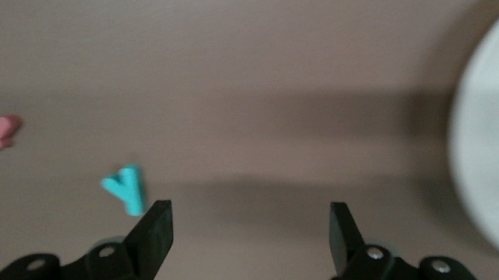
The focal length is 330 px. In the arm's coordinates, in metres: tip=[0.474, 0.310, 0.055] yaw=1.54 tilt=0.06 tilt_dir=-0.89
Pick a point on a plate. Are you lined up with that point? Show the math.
Plate: at (497, 129)
Spot straight below the gripper: (262, 169)
Error right in the picture ~ 0.149 m
Error up in the picture ~ 0.030 m
Picture right, in the arm's axes = (cos(yaw), sin(yaw)) = (cos(1.54), sin(1.54)) = (0.031, 1.000)
Picture up, in the arm's axes = (-sin(yaw), cos(yaw)) = (-1.000, 0.031)
Move = error right * picture right + error up * picture up = 0.149 * (0.031, 1.000) + 0.030 * (-1.000, 0.031) = (-0.025, 0.150) m
New position = tip + move = (0.474, 0.310) + (-0.025, 0.150) = (0.449, 0.460) m
Length of the move = sqrt((-0.025)**2 + 0.150**2) = 0.152 m
Lined up (within 0.02 m)? 0.152 >= 0.02, so no
